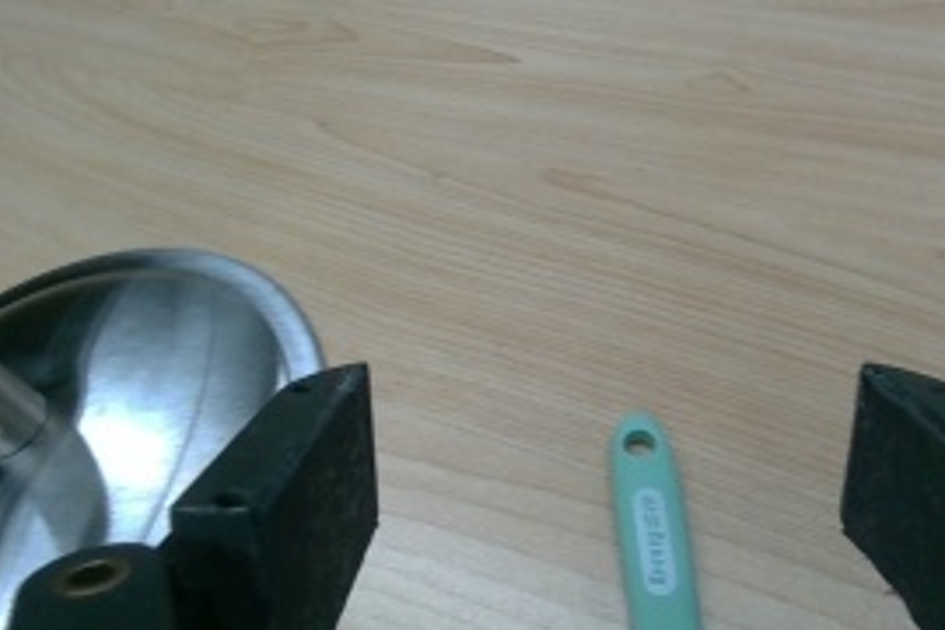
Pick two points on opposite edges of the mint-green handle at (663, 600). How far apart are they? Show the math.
Actual size ≈ 1.5 cm
Edges: (629, 605), (699, 595)
Size in pixels = √((699 − 629)² + (605 − 595)²) = 71 px
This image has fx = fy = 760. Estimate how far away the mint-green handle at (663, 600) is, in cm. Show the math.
Depth = focal length × actual size ÷ size in pixels = 760 × 1.5 ÷ 71 = 16.1 cm
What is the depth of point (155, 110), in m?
0.291
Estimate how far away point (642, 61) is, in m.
0.269
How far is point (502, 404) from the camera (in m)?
0.196
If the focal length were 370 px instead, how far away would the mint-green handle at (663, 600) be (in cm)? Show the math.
Depth = focal length × actual size ÷ size in pixels = 370 × 1.5 ÷ 71 = 7.8 cm
